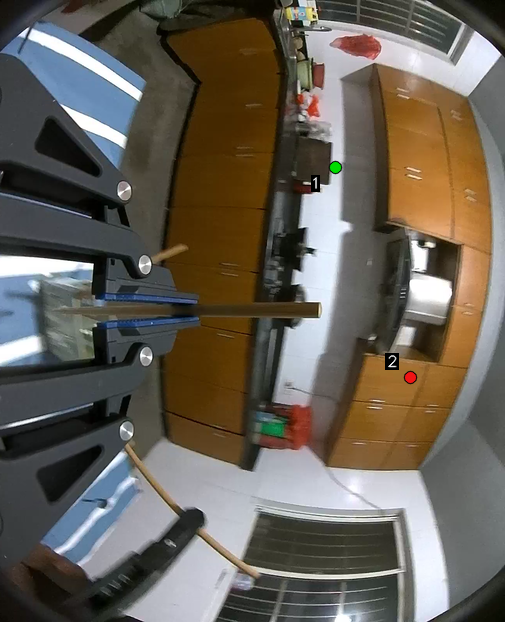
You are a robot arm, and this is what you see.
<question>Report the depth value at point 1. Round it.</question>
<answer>about 1.7 m</answer>
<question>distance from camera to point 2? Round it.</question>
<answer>about 1.5 m</answer>
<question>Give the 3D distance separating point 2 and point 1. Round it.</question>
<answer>about 1.8 m</answer>
